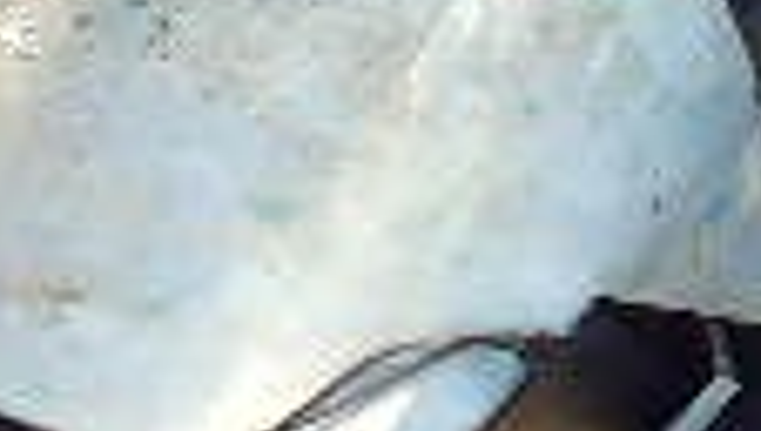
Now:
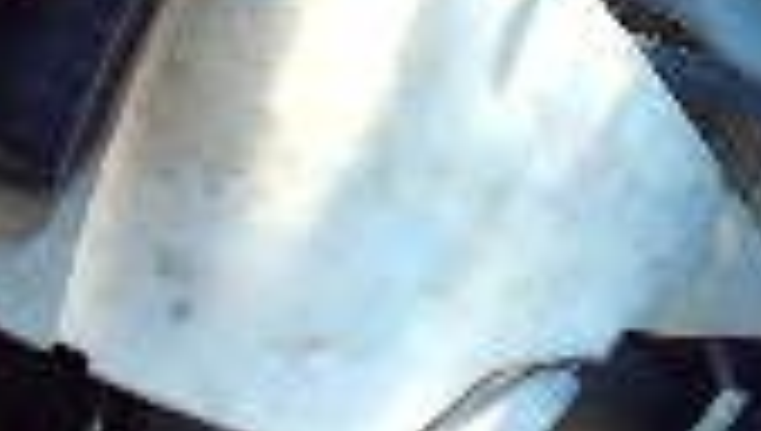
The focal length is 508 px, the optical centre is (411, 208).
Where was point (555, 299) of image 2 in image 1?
[490, 241]
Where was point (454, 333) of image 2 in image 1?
[312, 286]
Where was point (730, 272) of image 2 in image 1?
[751, 224]
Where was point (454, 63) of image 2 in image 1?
out of view
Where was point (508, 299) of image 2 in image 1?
[407, 237]
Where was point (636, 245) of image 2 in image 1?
[624, 167]
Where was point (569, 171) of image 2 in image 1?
[517, 27]
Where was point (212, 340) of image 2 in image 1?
out of view
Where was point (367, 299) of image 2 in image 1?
[147, 225]
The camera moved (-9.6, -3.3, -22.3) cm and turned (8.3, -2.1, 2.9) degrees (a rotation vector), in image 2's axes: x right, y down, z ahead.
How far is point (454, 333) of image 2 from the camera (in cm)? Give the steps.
In image 1: (312, 286)
Lens distortion: small
Without the rotation = (312, 286) rotated by (-8.3, 2.1, -2.9) degrees = (334, 367)
Shift in x = 334 - 454 = -120 px
Pixels from centre = 334 - 411 = -77 px
Depth = (focal length · move right - pixels from centre · move ahead) / shift = (508 · (-9.6) - (-77) · (-22.3)) / (-120) = (-4876.8 - 1717.1) / (-120) = -6593.9 / (-120) = 54.9 cm
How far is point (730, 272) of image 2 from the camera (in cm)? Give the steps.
In image 1: (751, 224)
Lens distortion: too large to triangulate
Estimated depth ≈ 72.6 cm
